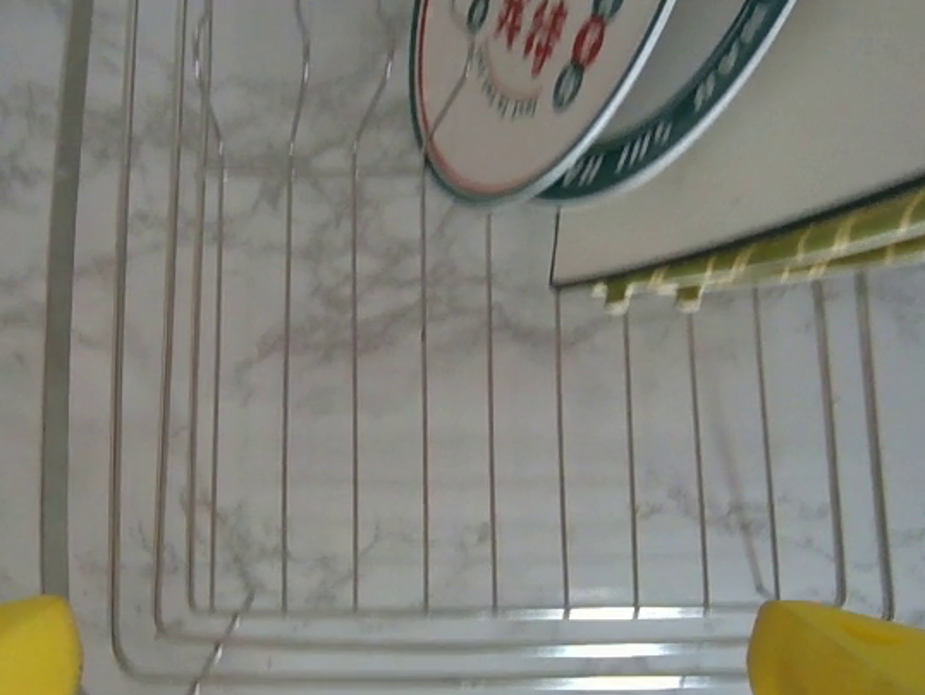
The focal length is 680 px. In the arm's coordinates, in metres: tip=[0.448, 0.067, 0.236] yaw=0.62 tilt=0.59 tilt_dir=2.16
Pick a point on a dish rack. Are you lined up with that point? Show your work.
Dish rack: pixel (66, 382)
Where the gripper would land: (408, 525)
Gap right in the picture ~ -0.164 m
Gap up in the picture ~ 0.066 m
Picture right, in the arm's axes = (cos(yaw), sin(yaw)) = (cos(0.62), sin(0.62)) = (0.814, 0.581)
Picture up, in the arm's axes = (-sin(yaw), cos(yaw)) = (-0.581, 0.814)
Move = gap right * picture right + gap up * picture up = -0.164 * (0.814, 0.581) + 0.066 * (-0.581, 0.814) = (-0.172, -0.042) m
Goal = tip + move = (0.448, 0.067) + (-0.172, -0.042) = (0.276, 0.025) m
Distance to move = sqrt((-0.172)**2 + (-0.042)**2) = 0.177 m
Lined up (within 0.02 m)? 0.177 >= 0.02, so no
